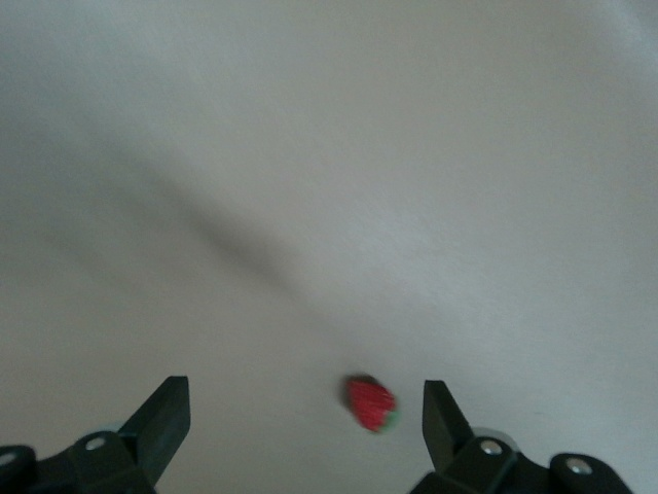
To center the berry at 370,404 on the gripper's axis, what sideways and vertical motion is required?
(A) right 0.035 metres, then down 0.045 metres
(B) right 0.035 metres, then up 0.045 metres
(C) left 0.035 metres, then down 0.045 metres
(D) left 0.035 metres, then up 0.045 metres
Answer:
(A) right 0.035 metres, then down 0.045 metres
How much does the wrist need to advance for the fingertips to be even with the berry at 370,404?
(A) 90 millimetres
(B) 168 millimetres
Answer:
(A) 90 millimetres
